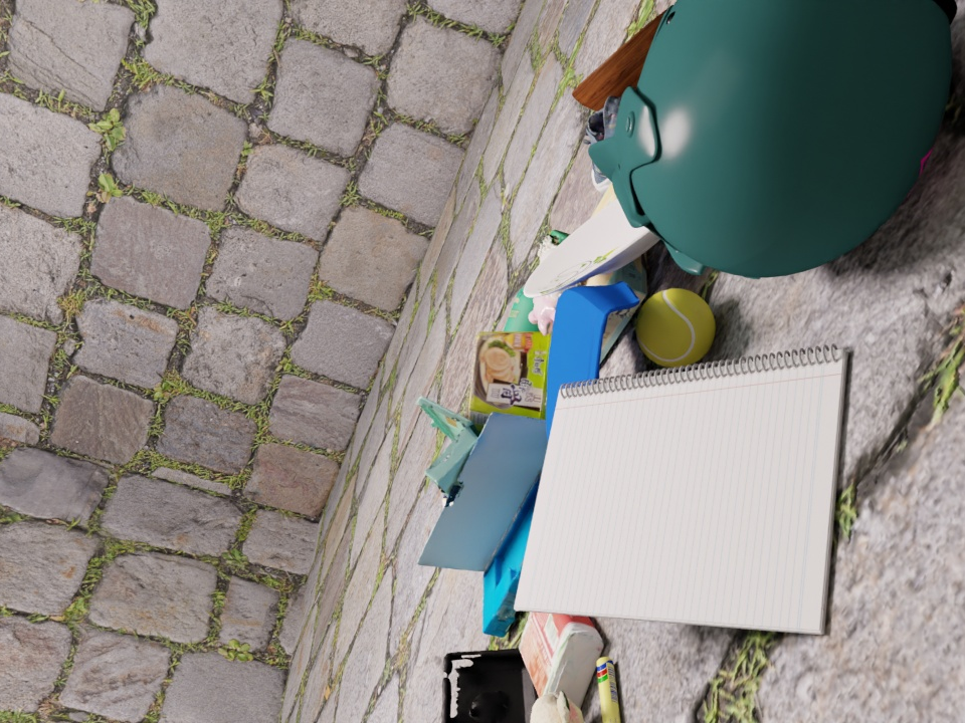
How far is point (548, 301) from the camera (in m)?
1.01
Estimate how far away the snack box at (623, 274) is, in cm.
102.8
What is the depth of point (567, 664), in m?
0.80
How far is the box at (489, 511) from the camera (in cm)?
96.8
